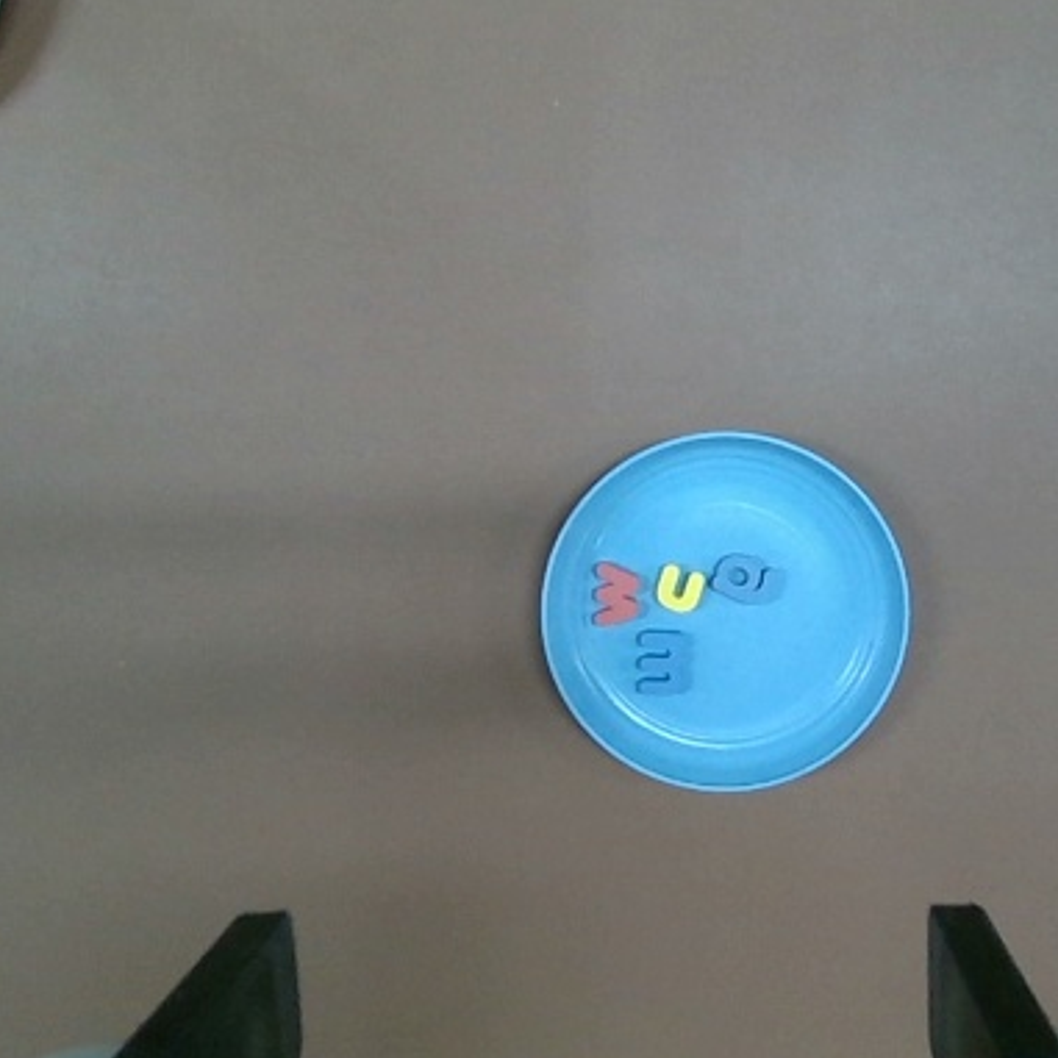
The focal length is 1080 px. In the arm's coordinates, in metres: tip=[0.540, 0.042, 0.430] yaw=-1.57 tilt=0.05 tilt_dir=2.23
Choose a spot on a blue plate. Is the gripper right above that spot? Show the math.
Blue plate: at (726, 584)
Going straight down, the gripper lands at: (688, 527)
Offset right in the picture ≈ 0.021 m
Offset up in the picture ≈ -0.031 m
Picture right, in the arm's axes = (cos(yaw), sin(yaw)) = (cos(-1.57), sin(-1.57)) = (0.001, -1.000)
Picture up, in the arm's axes = (-sin(yaw), cos(yaw)) = (1.000, 0.001)
Move = offset right × picture right + offset up × picture up = 0.021 × (0.001, -1.000) + (-0.031) × (1.000, 0.001) = (-0.031, -0.021) m
Goal = tip + move = (0.540, 0.042) + (-0.031, -0.021) = (0.509, 0.021) m
Length of the move = √((-0.031)² + (-0.021)²) = 0.037 m
Lined up (within 0.02 m)? 0.037 ≥ 0.02, so no
